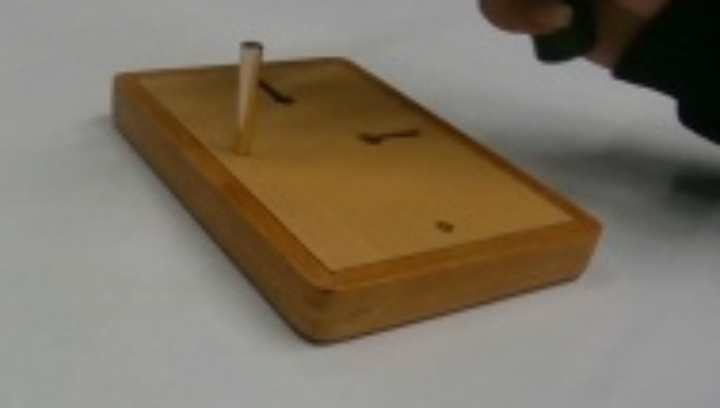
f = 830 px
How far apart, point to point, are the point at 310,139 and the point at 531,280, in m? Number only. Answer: 0.099
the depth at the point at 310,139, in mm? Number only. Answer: 324
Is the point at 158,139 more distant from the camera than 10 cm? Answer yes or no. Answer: yes
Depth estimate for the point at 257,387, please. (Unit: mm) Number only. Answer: 225
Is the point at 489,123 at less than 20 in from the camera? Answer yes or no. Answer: yes
